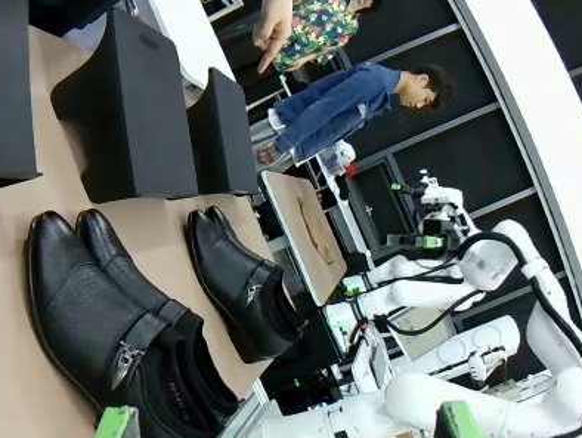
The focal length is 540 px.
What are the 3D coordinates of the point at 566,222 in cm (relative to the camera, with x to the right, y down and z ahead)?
(245.2, -0.8, 435.3)

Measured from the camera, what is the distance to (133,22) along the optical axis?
2.135 feet

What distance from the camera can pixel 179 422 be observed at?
0.436 metres

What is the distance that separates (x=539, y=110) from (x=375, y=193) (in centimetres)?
173.5

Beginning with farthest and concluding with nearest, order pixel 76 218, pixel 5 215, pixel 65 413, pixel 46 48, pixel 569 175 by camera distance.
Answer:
1. pixel 569 175
2. pixel 46 48
3. pixel 76 218
4. pixel 5 215
5. pixel 65 413

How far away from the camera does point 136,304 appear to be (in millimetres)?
484

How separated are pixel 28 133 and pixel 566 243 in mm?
4859

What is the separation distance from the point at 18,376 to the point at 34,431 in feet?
0.153

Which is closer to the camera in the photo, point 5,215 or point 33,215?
point 5,215

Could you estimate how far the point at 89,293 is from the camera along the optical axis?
454 millimetres

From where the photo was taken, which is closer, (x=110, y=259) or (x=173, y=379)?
(x=173, y=379)

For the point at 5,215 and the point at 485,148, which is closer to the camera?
the point at 5,215

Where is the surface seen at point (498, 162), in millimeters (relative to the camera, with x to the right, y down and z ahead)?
(1946, -561, 4779)

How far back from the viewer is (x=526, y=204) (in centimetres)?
472.9

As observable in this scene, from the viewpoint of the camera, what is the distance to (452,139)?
4.863 m

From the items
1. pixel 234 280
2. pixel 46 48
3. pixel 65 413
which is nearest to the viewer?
pixel 65 413

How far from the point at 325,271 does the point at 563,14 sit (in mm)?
3702

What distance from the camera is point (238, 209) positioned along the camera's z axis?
3.924 ft

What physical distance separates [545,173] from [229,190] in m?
4.181

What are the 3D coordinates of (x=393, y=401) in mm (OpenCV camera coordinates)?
(203, 357, 999)

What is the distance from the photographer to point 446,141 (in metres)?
4.877

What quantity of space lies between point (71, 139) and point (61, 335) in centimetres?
29.2

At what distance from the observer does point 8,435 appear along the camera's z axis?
0.345m
